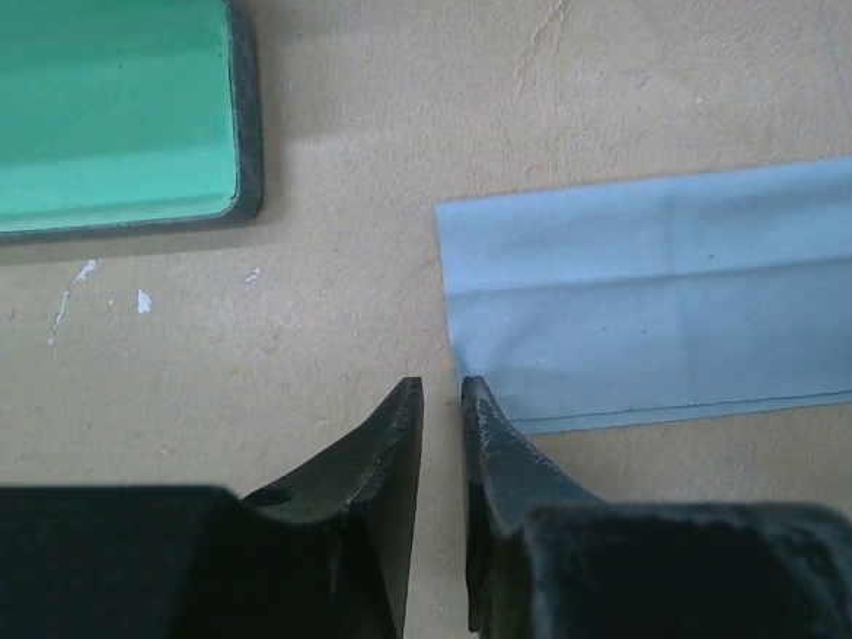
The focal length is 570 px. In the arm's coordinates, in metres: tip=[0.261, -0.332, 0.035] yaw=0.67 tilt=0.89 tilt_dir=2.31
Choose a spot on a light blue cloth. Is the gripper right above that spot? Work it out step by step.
Light blue cloth: pixel (656, 300)
Where the gripper would land: (450, 382)
Gap right in the picture ~ 0.059 m
Gap up in the picture ~ 0.023 m
Picture right, in the arm's axes = (cos(yaw), sin(yaw)) = (cos(0.67), sin(0.67)) = (0.784, 0.621)
Picture up, in the arm's axes = (-sin(yaw), cos(yaw)) = (-0.621, 0.784)
Move = gap right * picture right + gap up * picture up = 0.059 * (0.784, 0.621) + 0.023 * (-0.621, 0.784) = (0.032, 0.055) m
Goal = tip + move = (0.261, -0.332) + (0.032, 0.055) = (0.293, -0.277) m
Distance to move = sqrt(0.032**2 + 0.055**2) = 0.064 m
Lined up (within 0.02 m)? 0.064 >= 0.02, so no
